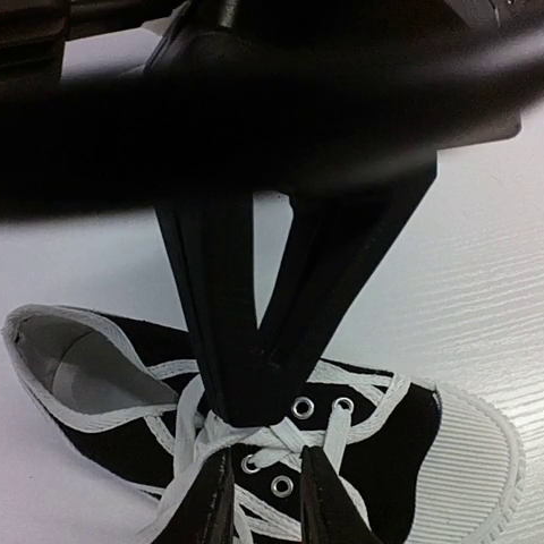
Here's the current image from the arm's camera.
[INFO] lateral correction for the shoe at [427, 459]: right
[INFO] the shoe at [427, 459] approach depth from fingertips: 0.8 inches
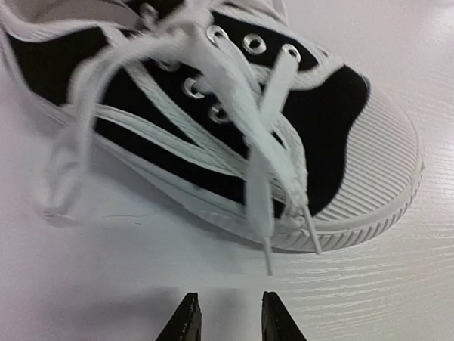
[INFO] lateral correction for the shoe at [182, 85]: left
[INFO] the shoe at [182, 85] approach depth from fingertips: 1.3 inches
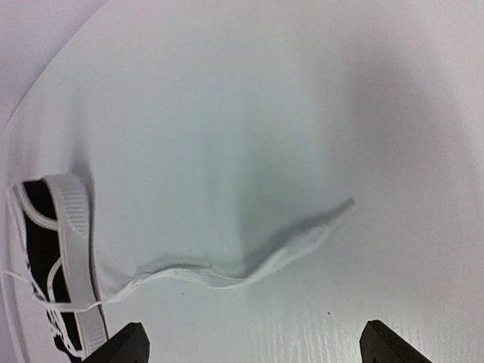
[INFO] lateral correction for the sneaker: left
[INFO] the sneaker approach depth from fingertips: 5.3 inches
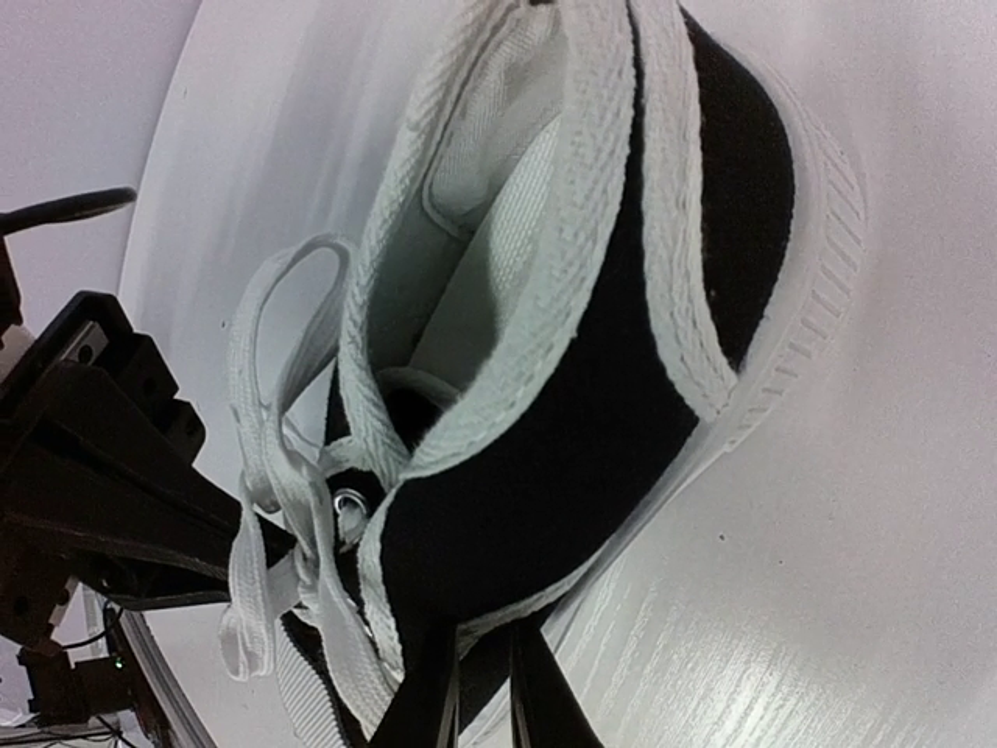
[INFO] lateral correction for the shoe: right
